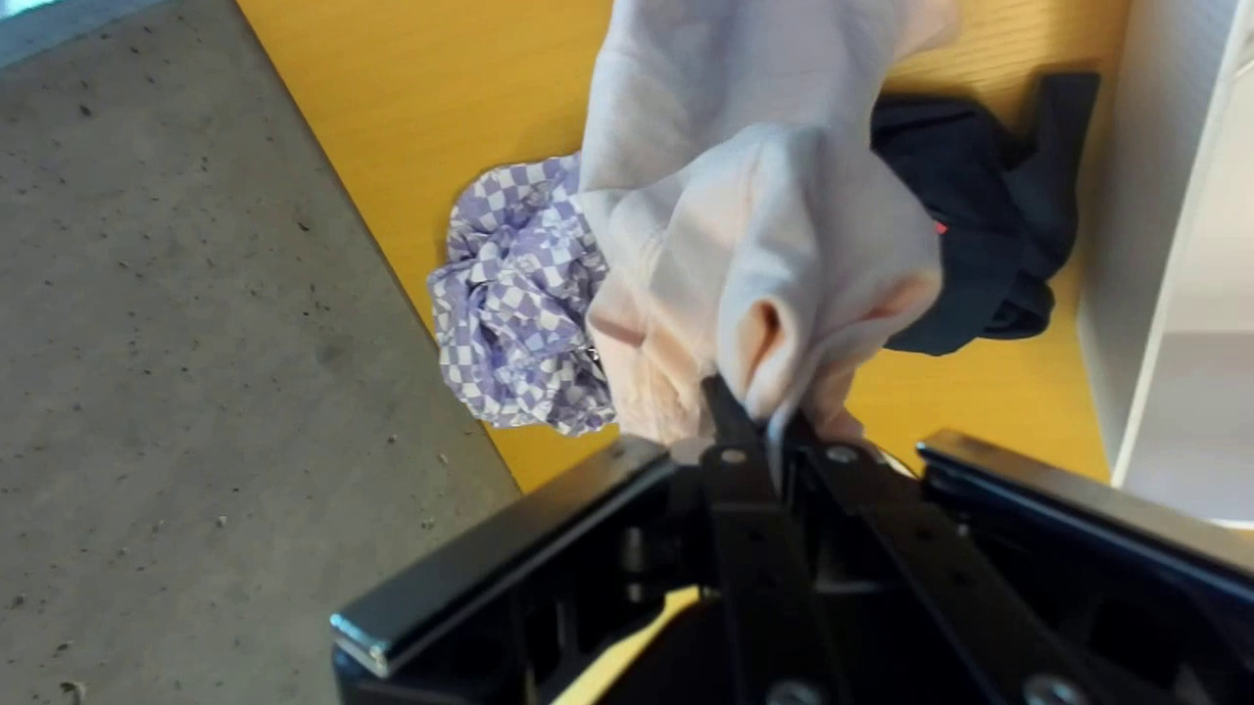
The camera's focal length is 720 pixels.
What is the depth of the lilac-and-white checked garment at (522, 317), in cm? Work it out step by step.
True size ≈ 20.6 cm
Opposite edges: (500, 167), (538, 423)
Size in the image = sqrt((538 - 500)^2 + (423 - 167)^2) = 259 px
Depth = focal length * true size / size in the image = 720 * 20.6 / 259 = 57.3 cm
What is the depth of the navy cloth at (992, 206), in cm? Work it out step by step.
True size ≈ 14.6 cm
Opposite edges: (985, 108), (1002, 338)
Size in the image = sqrt((1002 - 985)^2 + (338 - 108)^2) = 231 px
Depth = focal length * true size / size in the image = 720 * 14.6 / 231 = 45.5 cm
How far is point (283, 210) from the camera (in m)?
0.583
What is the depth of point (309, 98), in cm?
59.1
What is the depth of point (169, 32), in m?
0.509
